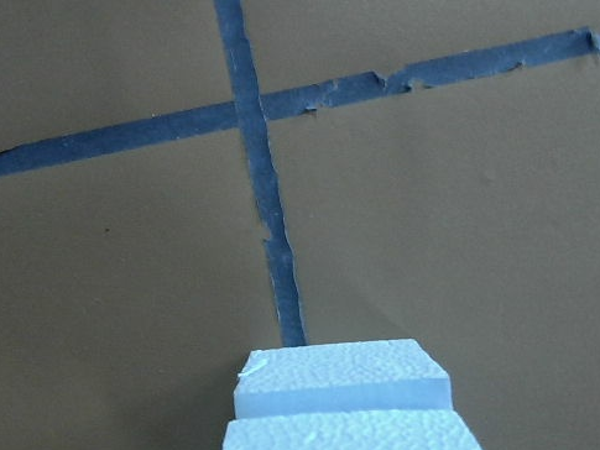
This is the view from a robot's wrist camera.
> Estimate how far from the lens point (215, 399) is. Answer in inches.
8.4 inches
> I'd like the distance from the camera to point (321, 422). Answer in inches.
5.5 inches
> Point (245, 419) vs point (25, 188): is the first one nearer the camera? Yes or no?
Yes
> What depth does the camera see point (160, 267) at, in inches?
8.4 inches
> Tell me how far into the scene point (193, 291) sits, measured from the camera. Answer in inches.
8.4 inches
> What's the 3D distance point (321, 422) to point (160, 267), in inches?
3.9 inches
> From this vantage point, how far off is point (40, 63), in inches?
8.5 inches
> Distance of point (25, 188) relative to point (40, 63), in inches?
1.8 inches
